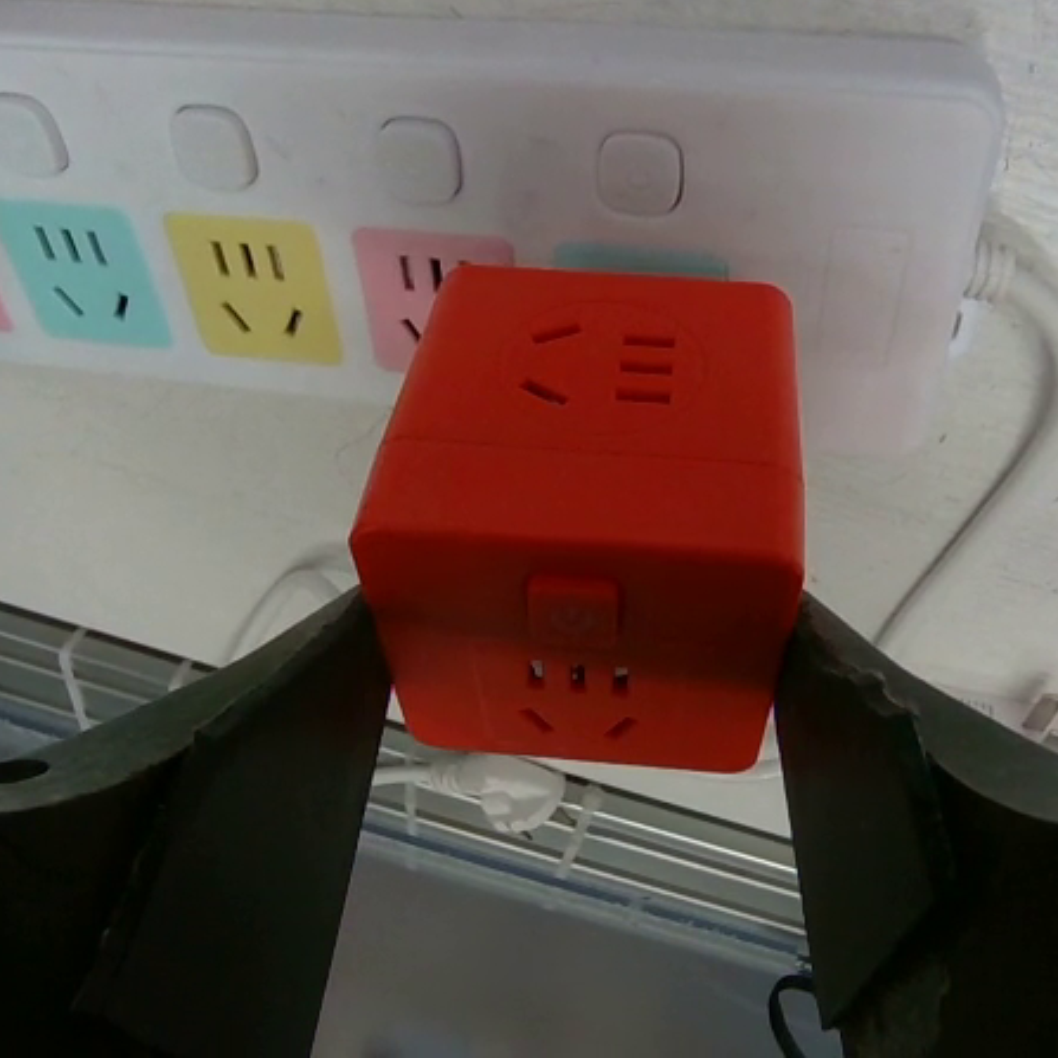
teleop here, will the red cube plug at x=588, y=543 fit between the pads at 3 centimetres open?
No

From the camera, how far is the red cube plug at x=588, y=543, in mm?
117

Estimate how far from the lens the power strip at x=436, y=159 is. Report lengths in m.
0.172

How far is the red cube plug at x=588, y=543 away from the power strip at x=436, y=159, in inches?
3.7

